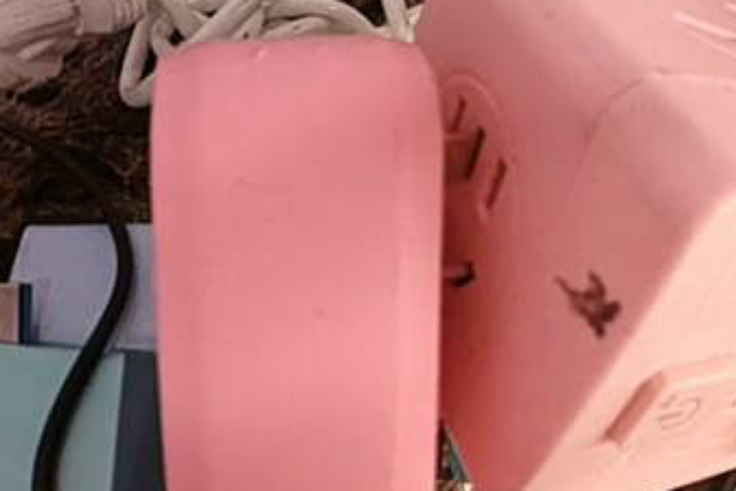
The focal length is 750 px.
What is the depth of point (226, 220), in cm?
7.4
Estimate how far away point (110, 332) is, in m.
0.144
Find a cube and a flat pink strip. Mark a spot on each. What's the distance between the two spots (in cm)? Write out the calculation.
Cube: at (662, 209), depth ~ 5.7 cm
Flat pink strip: at (294, 362), depth ~ 7.5 cm
Gap across the image ~ 3.4 cm
Depth gap = 7.5 - 5.7 = 1.8 cm
Total distance = sqrt(gap across the image**2 + depth gap**2) = sqrt(3.4**2 + 1.8**2) = 3.8 cm
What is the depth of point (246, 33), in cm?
23.0
